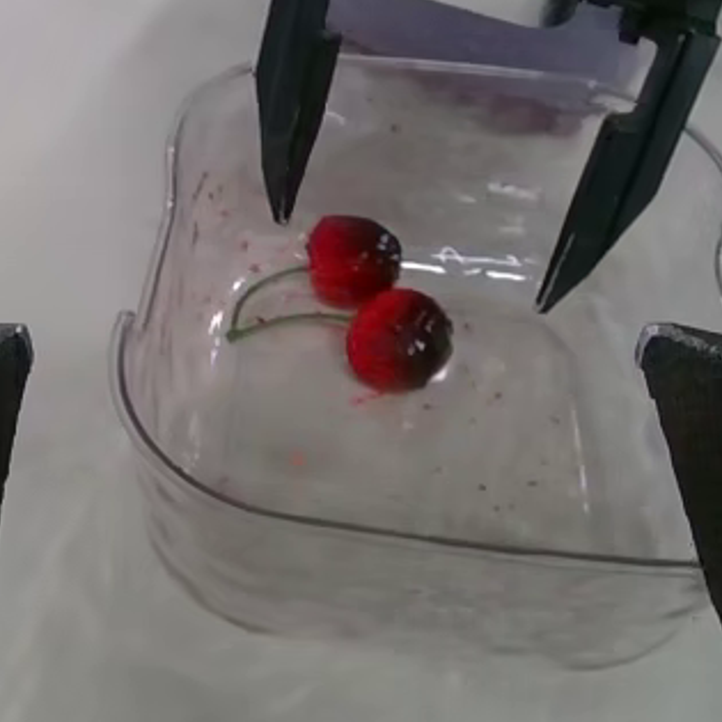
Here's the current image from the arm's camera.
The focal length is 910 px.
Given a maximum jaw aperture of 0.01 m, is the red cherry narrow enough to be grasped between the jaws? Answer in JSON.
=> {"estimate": false}
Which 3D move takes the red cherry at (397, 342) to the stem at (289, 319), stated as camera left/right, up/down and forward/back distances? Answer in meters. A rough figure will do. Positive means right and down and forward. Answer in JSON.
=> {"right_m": -0.03, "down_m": -0.01, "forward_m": 0.03}
